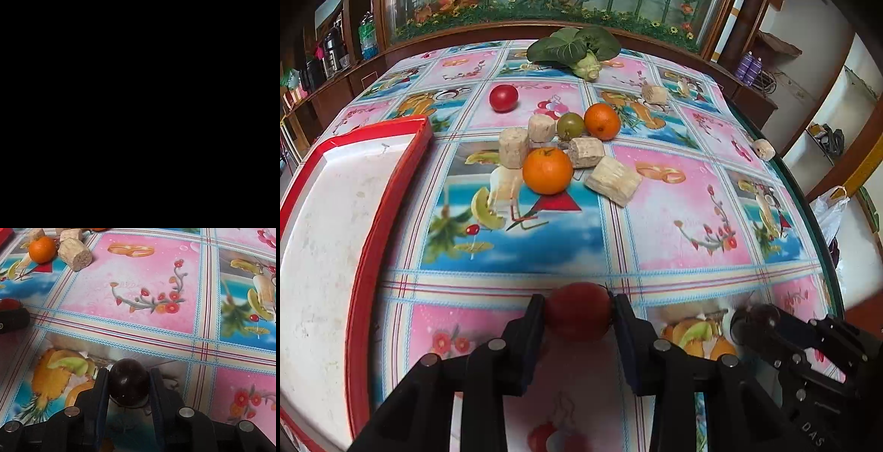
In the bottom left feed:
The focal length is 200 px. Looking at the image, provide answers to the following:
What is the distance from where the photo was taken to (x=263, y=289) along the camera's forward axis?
17.0 centimetres

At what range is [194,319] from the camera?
0.158 metres

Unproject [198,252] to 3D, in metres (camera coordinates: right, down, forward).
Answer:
(0.067, -0.095, 0.198)

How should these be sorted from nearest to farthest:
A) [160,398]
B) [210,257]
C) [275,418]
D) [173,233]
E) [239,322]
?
[160,398]
[275,418]
[239,322]
[210,257]
[173,233]

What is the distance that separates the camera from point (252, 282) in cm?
17.5

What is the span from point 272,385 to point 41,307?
21.4cm

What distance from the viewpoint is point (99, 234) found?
0.740ft

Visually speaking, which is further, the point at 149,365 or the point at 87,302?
the point at 87,302

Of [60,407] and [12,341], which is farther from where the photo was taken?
[12,341]

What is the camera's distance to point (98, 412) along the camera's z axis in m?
0.080

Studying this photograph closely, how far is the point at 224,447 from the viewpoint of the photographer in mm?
68

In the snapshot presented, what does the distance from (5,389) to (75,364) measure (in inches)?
2.64

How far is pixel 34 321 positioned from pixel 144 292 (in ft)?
0.345

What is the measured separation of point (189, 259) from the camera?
0.633ft

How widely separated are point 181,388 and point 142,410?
0.030 m

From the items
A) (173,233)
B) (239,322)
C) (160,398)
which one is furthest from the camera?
(173,233)

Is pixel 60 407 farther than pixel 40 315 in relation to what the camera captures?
No

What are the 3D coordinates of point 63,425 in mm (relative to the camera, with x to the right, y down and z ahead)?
(-28, 34, 68)

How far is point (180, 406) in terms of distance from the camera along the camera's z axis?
87 millimetres

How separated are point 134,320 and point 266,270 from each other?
6.47 inches

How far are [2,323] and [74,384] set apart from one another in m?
0.076

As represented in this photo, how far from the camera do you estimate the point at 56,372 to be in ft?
0.467

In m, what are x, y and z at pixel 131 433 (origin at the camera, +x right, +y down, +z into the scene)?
(-0.004, 0.061, 0.119)
